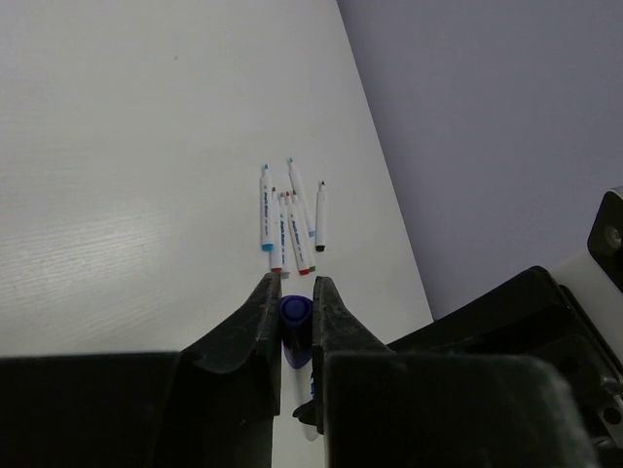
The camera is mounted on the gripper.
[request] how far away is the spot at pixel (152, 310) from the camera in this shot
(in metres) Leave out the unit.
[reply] 0.331
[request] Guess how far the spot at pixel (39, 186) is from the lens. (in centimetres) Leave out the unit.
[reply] 28.2
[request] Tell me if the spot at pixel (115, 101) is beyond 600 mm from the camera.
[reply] no
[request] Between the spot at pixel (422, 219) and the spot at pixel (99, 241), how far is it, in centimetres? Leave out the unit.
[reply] 64.6
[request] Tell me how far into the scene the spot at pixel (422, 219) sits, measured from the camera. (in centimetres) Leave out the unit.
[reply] 80.9
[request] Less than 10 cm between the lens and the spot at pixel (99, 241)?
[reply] no
